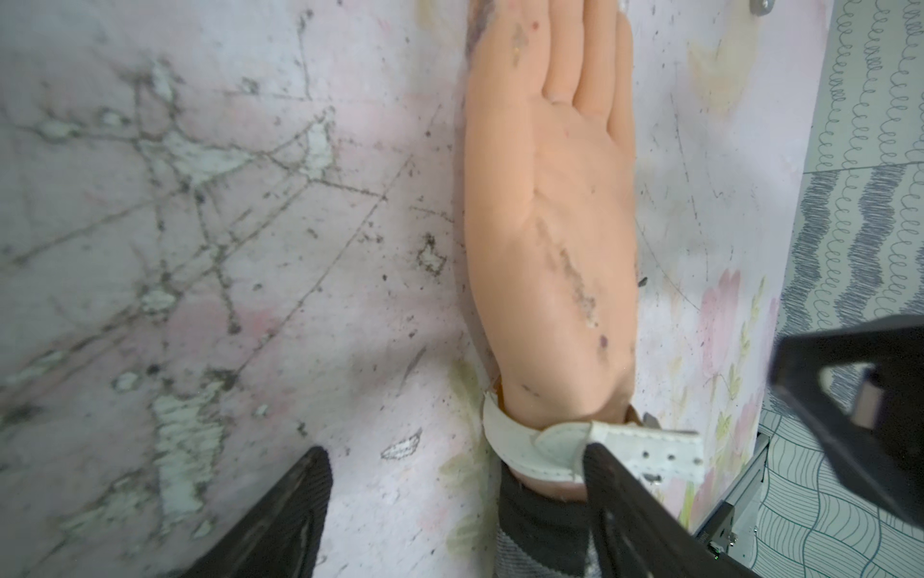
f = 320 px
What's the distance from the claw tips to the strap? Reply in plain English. My estimate: 3.0cm.
